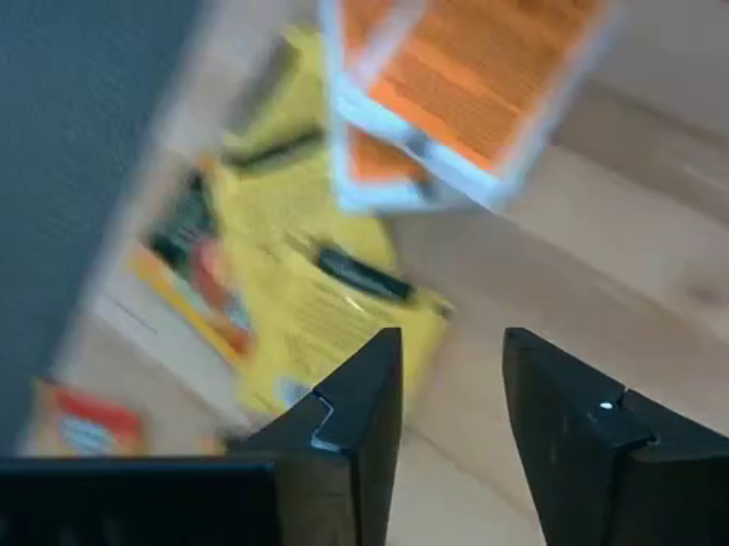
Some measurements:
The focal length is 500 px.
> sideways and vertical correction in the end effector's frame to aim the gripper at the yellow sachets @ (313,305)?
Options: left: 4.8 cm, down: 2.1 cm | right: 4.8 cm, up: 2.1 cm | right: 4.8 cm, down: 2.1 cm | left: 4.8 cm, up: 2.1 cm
left: 4.8 cm, down: 2.1 cm
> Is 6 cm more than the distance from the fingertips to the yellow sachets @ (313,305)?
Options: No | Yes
No
